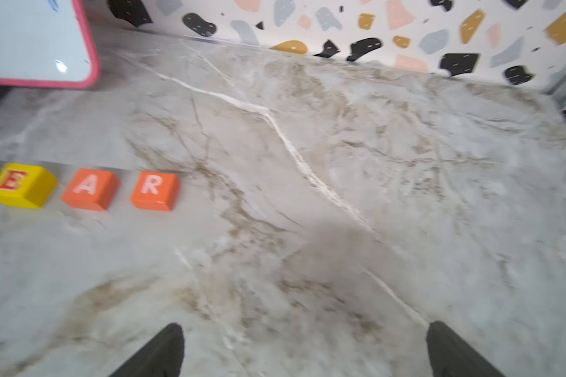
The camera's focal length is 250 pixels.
- the block at pixel (92, 189) side relative to gripper (left/right): left
- the whiteboard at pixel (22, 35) lateral displacement from the fingertips: left by 26.9 centimeters
- gripper-frame offset to the yellow cube: left by 23.0 centimeters; up by 0.4 centimeters; forward by 11.9 centimeters
- remaining end effector advance to the whiteboard: 20.8 centimeters
- the whiteboard above/below tool axis (wrist cam): up by 10.8 centimeters
